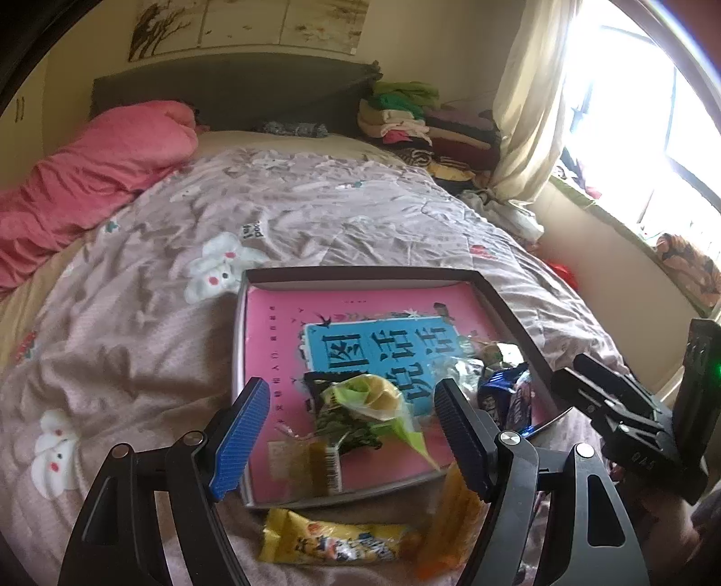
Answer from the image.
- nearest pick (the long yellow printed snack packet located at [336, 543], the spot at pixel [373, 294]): The long yellow printed snack packet located at [336, 543].
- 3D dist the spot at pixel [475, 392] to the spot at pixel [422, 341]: 9.1 centimetres.
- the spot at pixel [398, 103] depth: 138.1 centimetres.
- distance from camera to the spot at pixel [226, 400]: 18.7 centimetres.
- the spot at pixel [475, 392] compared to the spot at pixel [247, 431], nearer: The spot at pixel [247, 431].
